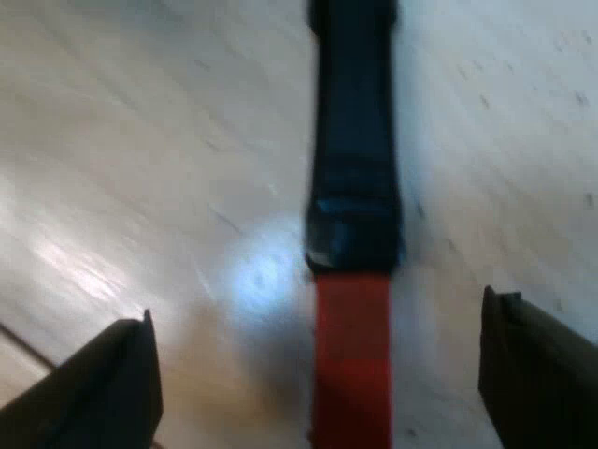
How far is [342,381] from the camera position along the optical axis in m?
0.14

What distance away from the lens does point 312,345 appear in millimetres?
166

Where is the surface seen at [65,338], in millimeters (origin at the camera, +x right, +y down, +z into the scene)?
(-70, 30, 167)

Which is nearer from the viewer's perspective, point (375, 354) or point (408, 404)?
point (375, 354)

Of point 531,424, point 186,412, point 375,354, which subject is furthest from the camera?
point 186,412

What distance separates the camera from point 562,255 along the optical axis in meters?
0.17

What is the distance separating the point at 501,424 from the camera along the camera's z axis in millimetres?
105

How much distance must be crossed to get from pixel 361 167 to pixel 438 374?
0.07 metres

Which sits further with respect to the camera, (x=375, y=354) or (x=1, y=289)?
(x=1, y=289)

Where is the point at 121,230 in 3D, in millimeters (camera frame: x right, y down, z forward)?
(-55, -1, 170)

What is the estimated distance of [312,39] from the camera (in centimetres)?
17.2

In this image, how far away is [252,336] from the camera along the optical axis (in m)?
0.17

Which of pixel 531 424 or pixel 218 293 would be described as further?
pixel 218 293

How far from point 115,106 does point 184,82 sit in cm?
2.2

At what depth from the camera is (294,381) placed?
16.5cm

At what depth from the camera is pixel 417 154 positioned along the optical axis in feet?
0.56

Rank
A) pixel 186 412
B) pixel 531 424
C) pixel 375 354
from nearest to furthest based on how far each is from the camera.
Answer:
pixel 531 424, pixel 375 354, pixel 186 412

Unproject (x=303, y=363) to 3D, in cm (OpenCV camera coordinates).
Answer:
(-0.1, 3.7, 16.5)

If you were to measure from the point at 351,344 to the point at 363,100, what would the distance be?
0.06 m

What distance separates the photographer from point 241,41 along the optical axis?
0.566 ft

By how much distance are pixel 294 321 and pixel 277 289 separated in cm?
1.1

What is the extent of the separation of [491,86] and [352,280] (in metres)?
0.08

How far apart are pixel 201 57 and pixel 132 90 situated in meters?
0.02
